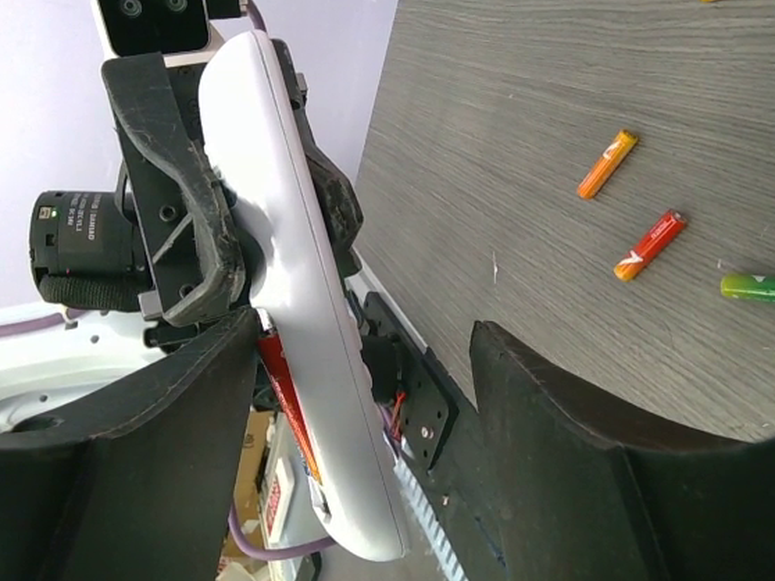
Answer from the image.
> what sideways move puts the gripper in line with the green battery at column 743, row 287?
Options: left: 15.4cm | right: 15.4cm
right: 15.4cm
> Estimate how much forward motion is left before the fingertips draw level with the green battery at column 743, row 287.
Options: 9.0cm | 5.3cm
5.3cm
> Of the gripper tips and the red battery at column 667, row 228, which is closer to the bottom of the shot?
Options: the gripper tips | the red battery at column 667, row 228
the gripper tips
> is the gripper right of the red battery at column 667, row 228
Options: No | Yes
No
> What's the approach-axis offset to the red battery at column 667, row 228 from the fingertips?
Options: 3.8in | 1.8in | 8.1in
3.8in
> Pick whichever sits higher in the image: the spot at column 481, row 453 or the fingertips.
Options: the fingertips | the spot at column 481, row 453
the fingertips
